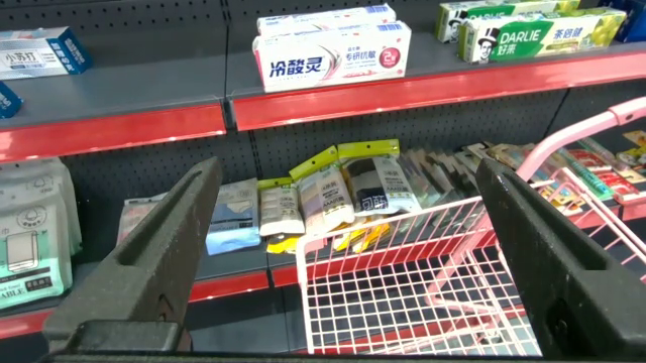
Input: Estimate how far from the lens the green boxes at column 535, row 29 is. Answer in a sentence.
Output: The depth at the green boxes at column 535, row 29 is 18.3 inches.
Input: What is the distance between the camera and the spot at pixel column 254, row 269? Answer in a sentence.
Output: The distance from the camera to the spot at pixel column 254, row 269 is 28.1 inches.
Input: how about the pink-and-white boxes at column 332, row 49, is it farther than 30 inches from the camera
Output: No
Input: I want the one farther from the camera, the spot at pixel column 291, row 186 or the spot at pixel column 542, row 126. Answer in a sentence.
Output: In this photo, of the spot at pixel column 291, row 186 and the spot at pixel column 542, row 126, the more distant one is the spot at pixel column 542, row 126.
Input: What is the distance between the camera and the spot at pixel column 358, row 129? Answer in a sentence.
Output: From the lens, the spot at pixel column 358, row 129 is about 34.1 inches away.
Input: In this image, is the spot at pixel column 301, row 157 over 16 inches away from the camera?
Output: Yes
Input: I need to know if the spot at pixel column 18, row 298 is closer than 10 inches to the camera.
Output: No
Input: How far is it from the spot at pixel column 18, row 298 over to the pink-and-white boxes at column 332, row 49? Answer in a sentence.
Output: The 3D distance between the spot at pixel column 18, row 298 and the pink-and-white boxes at column 332, row 49 comes to 30.0 inches.
